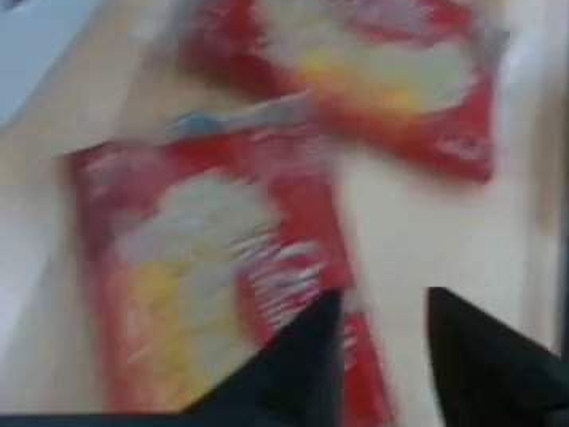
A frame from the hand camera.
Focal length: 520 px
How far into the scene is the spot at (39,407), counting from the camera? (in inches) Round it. 8
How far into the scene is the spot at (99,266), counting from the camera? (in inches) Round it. 9
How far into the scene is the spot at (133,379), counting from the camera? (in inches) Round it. 8
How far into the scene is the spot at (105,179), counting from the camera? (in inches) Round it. 9
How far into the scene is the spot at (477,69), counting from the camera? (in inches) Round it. 12
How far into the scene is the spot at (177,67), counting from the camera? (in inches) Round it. 11
